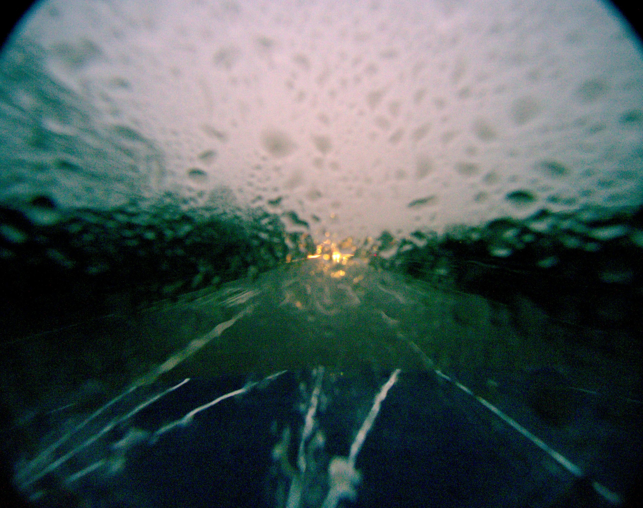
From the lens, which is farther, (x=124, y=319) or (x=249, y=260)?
(x=249, y=260)

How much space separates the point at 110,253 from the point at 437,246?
155 feet

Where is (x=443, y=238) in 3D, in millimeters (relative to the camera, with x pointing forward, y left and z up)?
(41877, -22409, 3392)

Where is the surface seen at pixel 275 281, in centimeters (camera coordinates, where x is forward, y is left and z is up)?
(1529, 320, -167)

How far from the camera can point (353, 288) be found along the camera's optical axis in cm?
1114

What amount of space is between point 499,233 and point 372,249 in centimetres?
3765

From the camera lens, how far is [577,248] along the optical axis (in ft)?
60.1

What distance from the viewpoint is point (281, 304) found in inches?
309

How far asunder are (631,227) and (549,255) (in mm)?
5538

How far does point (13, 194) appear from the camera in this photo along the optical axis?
46.8 ft

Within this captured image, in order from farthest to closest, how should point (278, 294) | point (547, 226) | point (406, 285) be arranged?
point (547, 226) > point (406, 285) > point (278, 294)

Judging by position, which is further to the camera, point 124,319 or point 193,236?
point 193,236

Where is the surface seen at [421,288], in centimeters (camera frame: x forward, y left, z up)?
(1067, -469, -151)

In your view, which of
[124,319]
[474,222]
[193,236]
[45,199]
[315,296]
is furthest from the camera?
[193,236]

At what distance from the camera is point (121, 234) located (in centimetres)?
945

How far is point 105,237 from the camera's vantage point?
31.2 ft

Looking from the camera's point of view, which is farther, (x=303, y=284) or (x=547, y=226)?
(x=547, y=226)

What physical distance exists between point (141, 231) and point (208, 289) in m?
25.6

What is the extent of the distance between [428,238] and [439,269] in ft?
142

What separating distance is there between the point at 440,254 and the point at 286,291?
38.6 meters

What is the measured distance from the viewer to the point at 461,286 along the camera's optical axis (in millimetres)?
10078

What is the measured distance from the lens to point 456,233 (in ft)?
126

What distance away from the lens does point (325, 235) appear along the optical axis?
4.02 m
